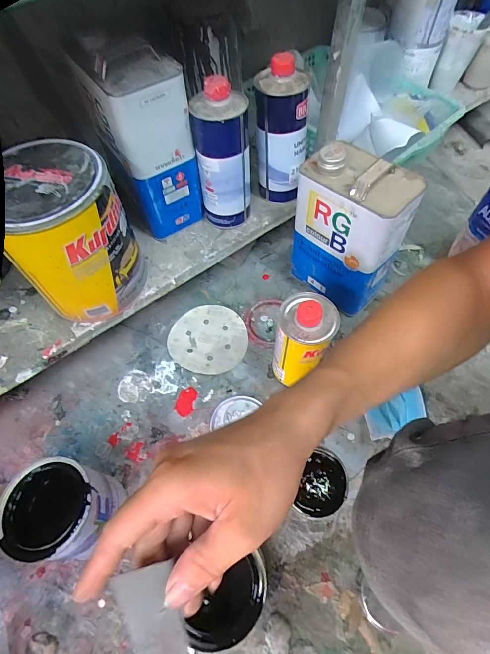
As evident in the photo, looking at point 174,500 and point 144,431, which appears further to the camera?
point 144,431

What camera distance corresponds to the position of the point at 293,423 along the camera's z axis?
0.234 meters

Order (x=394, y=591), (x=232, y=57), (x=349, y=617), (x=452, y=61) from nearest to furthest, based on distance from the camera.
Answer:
(x=394, y=591), (x=349, y=617), (x=232, y=57), (x=452, y=61)

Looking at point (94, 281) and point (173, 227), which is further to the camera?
point (173, 227)

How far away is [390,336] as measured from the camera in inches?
11.11

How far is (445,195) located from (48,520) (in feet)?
3.266

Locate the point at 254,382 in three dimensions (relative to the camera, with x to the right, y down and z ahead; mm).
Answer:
(16, 97, 632)

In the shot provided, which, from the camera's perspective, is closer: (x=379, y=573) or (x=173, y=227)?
(x=379, y=573)

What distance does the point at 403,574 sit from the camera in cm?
18.3

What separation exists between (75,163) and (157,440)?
1.349 ft

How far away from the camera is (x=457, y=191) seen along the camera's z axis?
86.9 cm

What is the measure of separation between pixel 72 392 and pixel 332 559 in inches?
19.07

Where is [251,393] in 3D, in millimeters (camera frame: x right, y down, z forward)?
(11, 114, 621)

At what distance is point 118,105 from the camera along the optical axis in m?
0.439

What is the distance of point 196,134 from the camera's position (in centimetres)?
51.5

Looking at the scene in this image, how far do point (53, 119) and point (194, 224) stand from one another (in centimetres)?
26.4

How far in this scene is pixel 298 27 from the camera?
2.188 ft

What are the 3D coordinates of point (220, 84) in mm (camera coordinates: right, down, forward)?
(-32, -320, 477)

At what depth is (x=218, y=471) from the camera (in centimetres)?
20.5

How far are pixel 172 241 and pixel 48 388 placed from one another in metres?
0.335

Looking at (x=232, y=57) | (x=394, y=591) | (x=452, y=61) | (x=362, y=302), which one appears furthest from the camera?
(x=452, y=61)

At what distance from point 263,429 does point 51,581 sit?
473 mm

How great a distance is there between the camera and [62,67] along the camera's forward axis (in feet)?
1.724
